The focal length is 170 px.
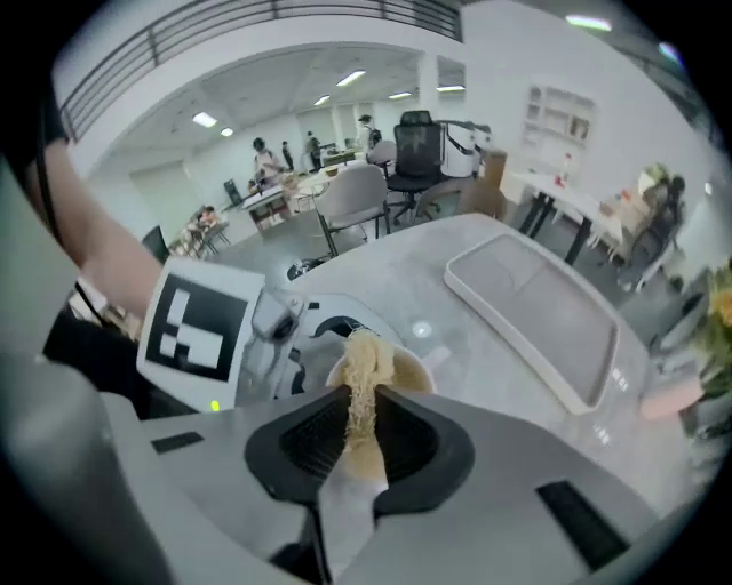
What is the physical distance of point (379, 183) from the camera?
0.911 metres

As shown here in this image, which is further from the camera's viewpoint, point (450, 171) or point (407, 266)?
point (450, 171)

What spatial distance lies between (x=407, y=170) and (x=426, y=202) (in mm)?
1027

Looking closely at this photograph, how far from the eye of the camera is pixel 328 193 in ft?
2.785

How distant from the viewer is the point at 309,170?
4134mm

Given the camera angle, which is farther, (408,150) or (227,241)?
(227,241)

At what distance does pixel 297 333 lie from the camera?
12.8cm

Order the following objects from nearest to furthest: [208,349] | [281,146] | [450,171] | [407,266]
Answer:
[208,349]
[407,266]
[450,171]
[281,146]

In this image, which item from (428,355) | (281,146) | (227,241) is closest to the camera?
(428,355)

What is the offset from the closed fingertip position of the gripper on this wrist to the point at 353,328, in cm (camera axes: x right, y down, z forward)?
(-0.4, -2.7, 4.3)

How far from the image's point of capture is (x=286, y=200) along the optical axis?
2.326 meters

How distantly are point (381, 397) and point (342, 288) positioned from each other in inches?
9.43

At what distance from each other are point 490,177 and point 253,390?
349.2 cm

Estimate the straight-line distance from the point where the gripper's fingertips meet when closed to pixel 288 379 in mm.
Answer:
53

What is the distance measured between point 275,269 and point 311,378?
6.189ft

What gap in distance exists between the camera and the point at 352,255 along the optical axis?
0.374m

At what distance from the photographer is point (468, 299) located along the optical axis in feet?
0.799

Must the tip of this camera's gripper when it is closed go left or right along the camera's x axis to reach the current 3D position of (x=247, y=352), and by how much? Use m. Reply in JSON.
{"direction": "left", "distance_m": 0.072}

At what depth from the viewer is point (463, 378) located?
0.188 m

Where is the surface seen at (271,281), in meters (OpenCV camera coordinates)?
(-0.980, -0.176, 1.664)

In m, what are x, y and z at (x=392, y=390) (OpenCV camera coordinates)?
(0.016, 0.056, 0.098)

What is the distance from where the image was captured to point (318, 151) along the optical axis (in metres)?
3.749

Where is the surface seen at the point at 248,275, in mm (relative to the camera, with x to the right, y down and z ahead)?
(-70, -14, 92)

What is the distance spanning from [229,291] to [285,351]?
0.193 feet

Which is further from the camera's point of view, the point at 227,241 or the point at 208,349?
the point at 227,241

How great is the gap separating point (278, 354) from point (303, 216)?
9.531 ft

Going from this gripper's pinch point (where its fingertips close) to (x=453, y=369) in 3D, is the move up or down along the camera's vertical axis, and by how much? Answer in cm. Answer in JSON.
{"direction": "down", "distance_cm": 3.7}
